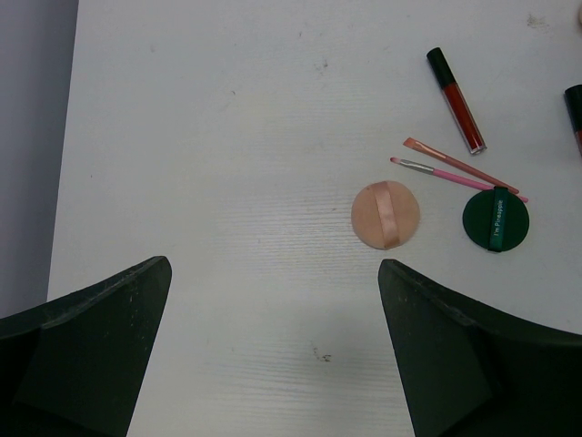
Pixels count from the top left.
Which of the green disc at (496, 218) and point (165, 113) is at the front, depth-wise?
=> green disc at (496, 218)
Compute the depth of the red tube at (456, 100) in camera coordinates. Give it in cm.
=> 31.0
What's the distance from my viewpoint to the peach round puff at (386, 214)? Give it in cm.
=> 30.3
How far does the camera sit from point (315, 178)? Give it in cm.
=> 32.9
